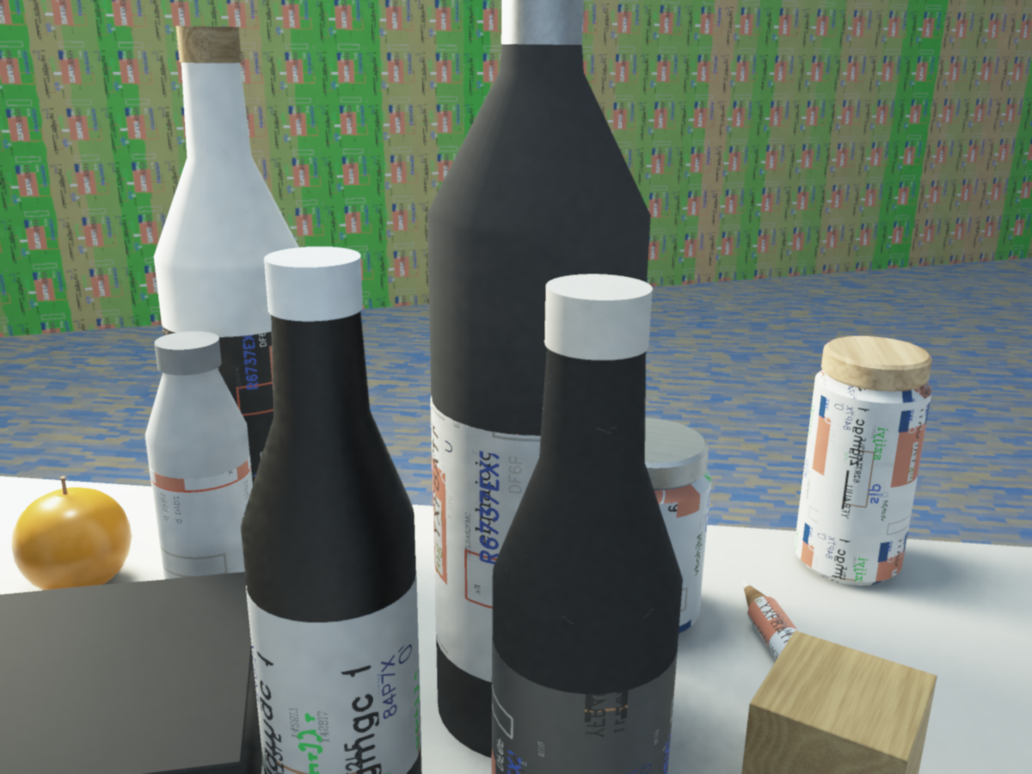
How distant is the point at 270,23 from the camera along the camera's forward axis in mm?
3118

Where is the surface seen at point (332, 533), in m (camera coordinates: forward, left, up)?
(0.310, 0.059, -0.047)

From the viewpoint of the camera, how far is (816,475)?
55.0 cm

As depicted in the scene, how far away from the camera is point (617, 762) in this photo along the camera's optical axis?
29.4 cm

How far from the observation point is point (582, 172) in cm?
34.5

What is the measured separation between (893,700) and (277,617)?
235 millimetres

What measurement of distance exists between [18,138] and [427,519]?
2922 mm

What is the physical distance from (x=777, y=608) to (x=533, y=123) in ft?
0.966

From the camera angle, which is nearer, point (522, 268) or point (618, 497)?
point (618, 497)

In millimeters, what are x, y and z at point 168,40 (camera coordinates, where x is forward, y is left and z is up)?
(3037, 1101, 1095)

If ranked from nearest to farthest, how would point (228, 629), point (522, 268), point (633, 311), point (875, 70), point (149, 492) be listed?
point (633, 311) < point (522, 268) < point (228, 629) < point (149, 492) < point (875, 70)

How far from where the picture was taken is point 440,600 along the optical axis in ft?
1.377

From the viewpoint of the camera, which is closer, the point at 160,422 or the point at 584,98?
the point at 584,98

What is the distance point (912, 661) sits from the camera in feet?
1.609

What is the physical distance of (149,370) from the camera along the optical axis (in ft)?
9.390

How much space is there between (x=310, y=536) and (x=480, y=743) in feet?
0.539

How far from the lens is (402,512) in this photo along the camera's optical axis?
12.91 inches
